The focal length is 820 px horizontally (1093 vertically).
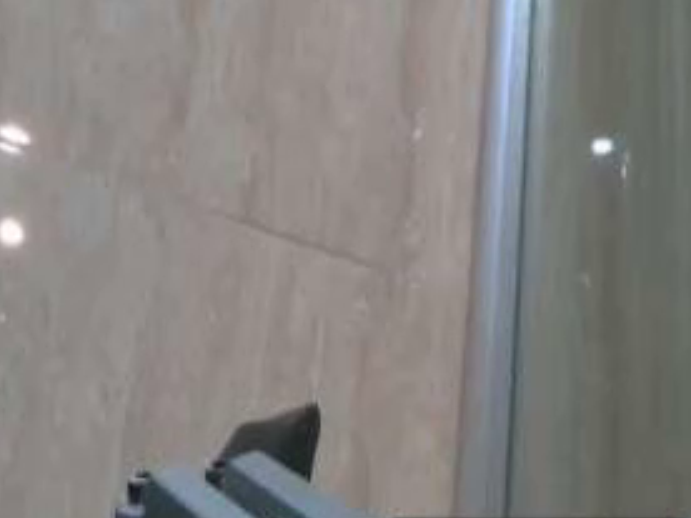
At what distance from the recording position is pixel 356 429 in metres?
0.665

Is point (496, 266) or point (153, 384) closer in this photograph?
point (153, 384)

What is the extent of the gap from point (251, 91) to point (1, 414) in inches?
9.88

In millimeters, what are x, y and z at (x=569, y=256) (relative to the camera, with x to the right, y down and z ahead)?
(191, -2, 667)

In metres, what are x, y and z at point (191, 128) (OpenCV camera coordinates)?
(-0.116, -0.078, 0.658)

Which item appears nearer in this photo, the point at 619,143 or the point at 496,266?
the point at 619,143

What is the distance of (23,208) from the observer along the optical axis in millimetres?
609

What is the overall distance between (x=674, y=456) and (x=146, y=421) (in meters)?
0.368

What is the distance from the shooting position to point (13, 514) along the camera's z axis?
57.9cm

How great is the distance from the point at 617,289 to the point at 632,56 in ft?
0.501

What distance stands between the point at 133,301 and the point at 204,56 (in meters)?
0.157

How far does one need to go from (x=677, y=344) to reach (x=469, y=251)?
0.231 metres

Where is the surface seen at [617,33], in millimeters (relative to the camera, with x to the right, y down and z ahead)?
(237, -147, 669)

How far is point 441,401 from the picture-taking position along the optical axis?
0.696 meters

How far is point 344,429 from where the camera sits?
66.4 centimetres

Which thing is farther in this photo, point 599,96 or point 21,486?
point 599,96

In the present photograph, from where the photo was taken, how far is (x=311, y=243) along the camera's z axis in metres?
0.677

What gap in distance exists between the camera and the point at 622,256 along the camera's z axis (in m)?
0.607

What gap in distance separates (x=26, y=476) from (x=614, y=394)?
0.405m

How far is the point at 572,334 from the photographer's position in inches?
25.39

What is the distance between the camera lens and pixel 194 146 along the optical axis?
0.657m
